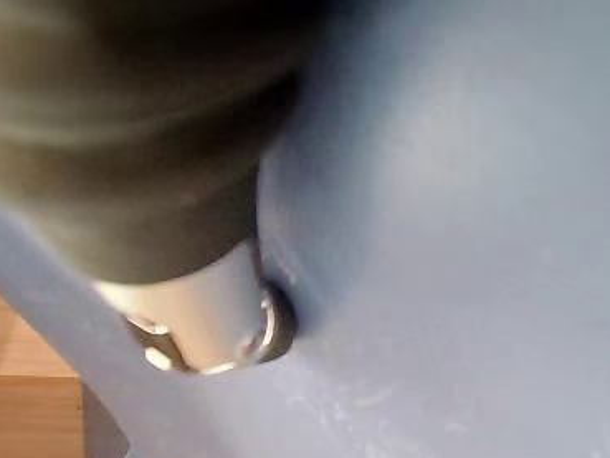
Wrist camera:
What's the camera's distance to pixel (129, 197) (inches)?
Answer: 2.7
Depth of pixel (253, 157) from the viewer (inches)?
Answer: 2.9
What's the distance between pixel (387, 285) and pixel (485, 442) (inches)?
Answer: 1.2
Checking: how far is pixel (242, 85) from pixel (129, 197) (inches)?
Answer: 0.8
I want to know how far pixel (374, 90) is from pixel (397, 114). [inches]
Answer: 0.2
